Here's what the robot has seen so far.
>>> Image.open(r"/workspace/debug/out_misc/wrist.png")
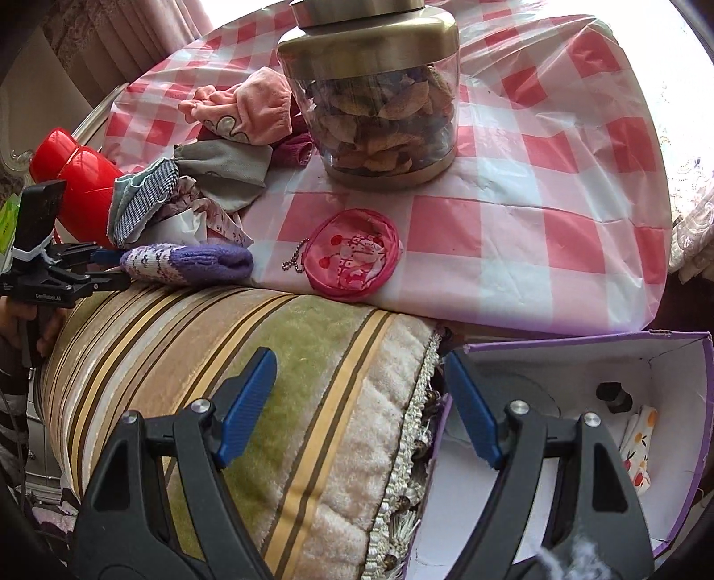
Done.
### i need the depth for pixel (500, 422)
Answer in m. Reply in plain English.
In this image, the depth of pixel (500, 422) is roughly 0.07 meters.

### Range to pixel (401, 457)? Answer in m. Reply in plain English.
From the viewpoint of this photo, pixel (401, 457) is 0.11 meters away.

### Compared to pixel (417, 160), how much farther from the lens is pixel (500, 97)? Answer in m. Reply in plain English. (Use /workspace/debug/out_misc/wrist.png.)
The additional distance from the camera to pixel (500, 97), beyond pixel (417, 160), is 0.06 meters.

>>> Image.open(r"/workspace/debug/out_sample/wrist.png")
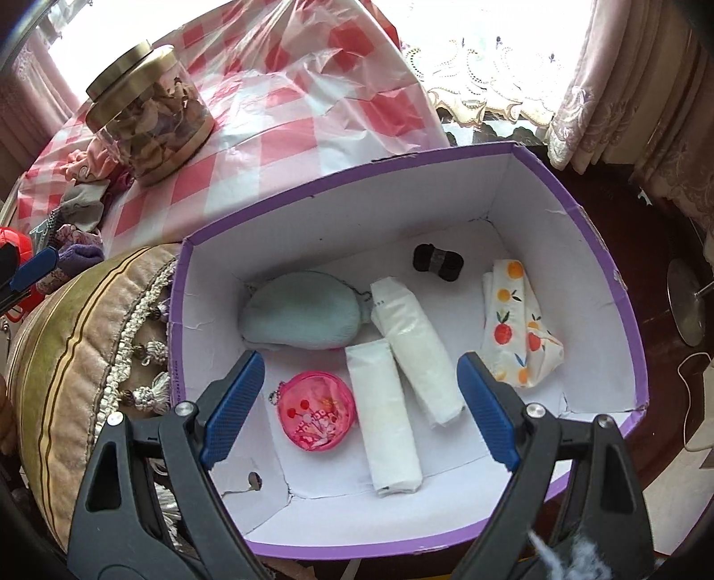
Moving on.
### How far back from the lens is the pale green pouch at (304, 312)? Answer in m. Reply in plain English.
The pale green pouch at (304, 312) has a depth from the camera of 0.23 meters.

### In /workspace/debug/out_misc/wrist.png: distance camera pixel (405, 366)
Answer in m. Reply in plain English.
Pixel (405, 366) has a depth from the camera of 0.15 meters.

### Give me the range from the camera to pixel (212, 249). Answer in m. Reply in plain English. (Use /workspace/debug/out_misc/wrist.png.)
Seen from the camera, pixel (212, 249) lies at a depth of 0.18 meters.

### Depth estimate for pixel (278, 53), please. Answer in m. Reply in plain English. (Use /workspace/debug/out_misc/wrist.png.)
The z-distance from the camera to pixel (278, 53) is 0.14 meters.

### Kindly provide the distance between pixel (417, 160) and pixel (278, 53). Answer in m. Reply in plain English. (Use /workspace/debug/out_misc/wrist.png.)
The vector from pixel (417, 160) to pixel (278, 53) has a length of 0.14 meters.

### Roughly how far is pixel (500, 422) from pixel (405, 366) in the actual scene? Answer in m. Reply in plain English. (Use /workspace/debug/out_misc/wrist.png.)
The estimated distance from pixel (405, 366) to pixel (500, 422) is 0.09 meters.

